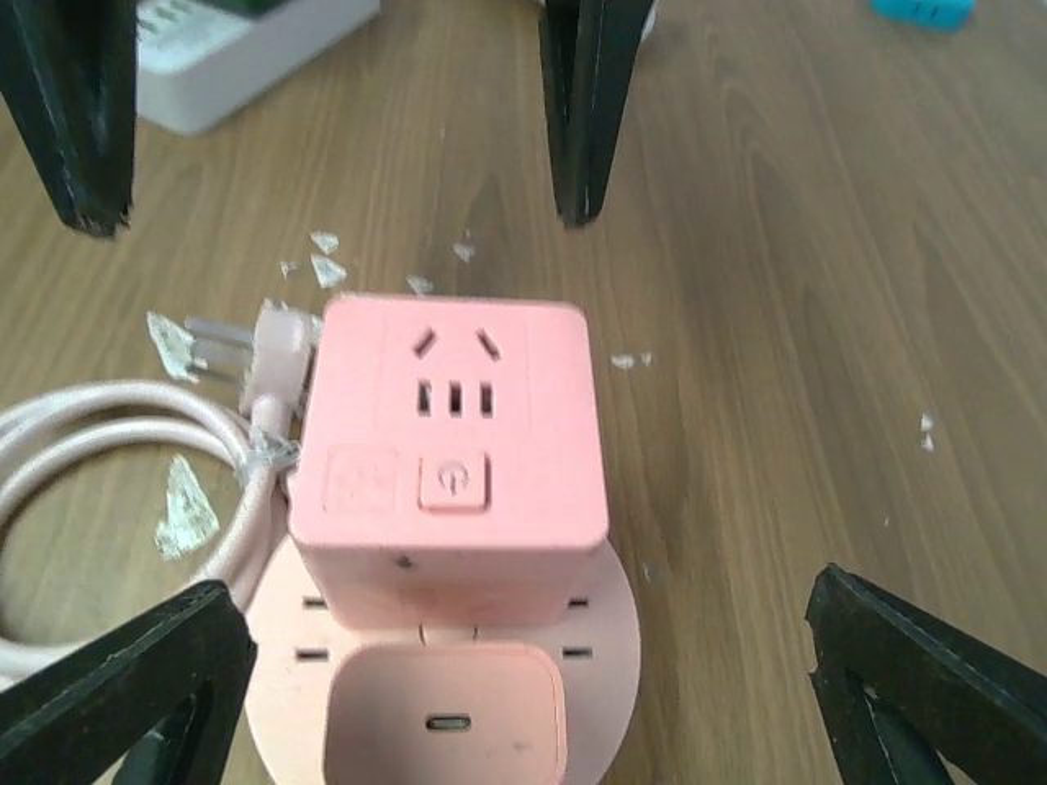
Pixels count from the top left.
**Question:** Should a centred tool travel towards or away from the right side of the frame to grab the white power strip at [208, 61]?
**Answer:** Away from.

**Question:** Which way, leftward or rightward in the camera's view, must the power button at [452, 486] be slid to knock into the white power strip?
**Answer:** Leftward.

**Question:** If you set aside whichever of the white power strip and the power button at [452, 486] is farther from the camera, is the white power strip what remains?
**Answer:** No.

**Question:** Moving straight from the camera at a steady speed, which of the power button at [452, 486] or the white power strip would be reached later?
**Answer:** The white power strip.

